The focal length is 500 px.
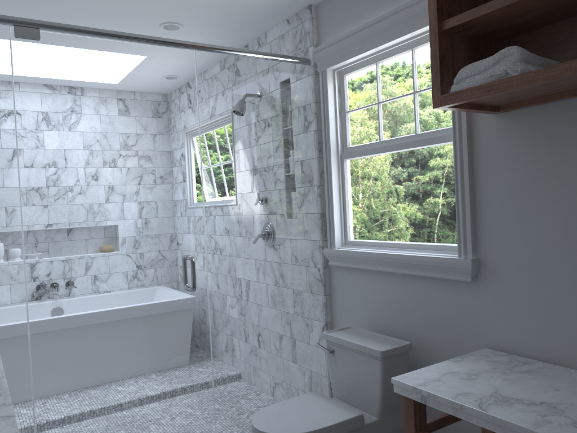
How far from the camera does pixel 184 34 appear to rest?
3.28 meters

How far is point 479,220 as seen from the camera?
2063mm

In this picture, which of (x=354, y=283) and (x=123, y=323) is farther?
(x=123, y=323)

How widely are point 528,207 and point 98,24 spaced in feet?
8.60

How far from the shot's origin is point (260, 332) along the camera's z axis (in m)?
5.48

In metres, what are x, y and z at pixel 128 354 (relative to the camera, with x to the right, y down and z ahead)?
(-1.64, 1.42, 5.14)

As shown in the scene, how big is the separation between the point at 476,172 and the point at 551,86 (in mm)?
518

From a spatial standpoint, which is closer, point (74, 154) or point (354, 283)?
point (354, 283)

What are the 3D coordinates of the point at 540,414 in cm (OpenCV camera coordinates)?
(71, 56, 141)

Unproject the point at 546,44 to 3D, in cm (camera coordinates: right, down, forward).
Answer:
(92, -61, 177)

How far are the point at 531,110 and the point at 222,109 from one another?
5437 millimetres

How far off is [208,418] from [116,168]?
357 cm

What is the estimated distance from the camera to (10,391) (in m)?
4.63

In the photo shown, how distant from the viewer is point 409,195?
560 inches

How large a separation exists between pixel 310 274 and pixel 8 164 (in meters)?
3.92

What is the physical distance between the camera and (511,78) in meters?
1.53

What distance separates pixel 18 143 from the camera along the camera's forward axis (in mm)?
6261

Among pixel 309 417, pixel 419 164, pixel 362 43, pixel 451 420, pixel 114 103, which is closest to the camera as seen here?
pixel 451 420

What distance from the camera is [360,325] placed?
274cm

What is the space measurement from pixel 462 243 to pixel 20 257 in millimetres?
5256

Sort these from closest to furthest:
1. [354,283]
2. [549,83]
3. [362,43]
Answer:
1. [549,83]
2. [362,43]
3. [354,283]

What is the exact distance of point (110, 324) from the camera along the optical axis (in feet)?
16.8

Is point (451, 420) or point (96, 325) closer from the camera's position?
point (451, 420)
